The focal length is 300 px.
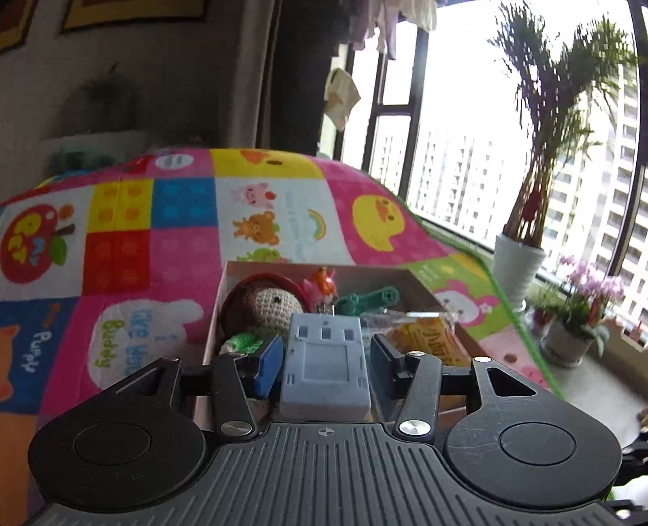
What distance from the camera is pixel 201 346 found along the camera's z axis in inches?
10.31

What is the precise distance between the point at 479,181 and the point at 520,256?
101.3 centimetres

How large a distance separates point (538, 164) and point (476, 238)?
899 millimetres

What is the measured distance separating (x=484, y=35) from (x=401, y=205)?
223.7 centimetres

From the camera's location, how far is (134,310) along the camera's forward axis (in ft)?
0.946

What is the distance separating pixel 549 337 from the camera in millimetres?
1198

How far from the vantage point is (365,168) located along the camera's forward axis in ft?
10.562

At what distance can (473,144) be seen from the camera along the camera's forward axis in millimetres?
2042

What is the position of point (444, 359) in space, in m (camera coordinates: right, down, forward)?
(0.073, 0.057, 0.171)

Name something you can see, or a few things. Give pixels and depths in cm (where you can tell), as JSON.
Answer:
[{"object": "crocheted doll", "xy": [267, 308], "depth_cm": 21.6}, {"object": "grey-blue block", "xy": [324, 356], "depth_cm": 12.8}, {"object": "orange-pink toy", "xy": [322, 287], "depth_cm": 27.6}, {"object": "green toy", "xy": [365, 302]}]

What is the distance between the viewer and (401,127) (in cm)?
263.8

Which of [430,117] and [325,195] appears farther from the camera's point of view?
[430,117]

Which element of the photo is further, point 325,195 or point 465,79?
point 465,79

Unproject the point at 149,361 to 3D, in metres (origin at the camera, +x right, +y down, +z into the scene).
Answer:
(-0.156, 0.084, 0.228)

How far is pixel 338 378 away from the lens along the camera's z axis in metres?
0.118

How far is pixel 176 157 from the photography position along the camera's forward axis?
472 millimetres

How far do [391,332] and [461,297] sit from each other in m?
0.281

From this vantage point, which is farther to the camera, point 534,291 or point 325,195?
point 534,291
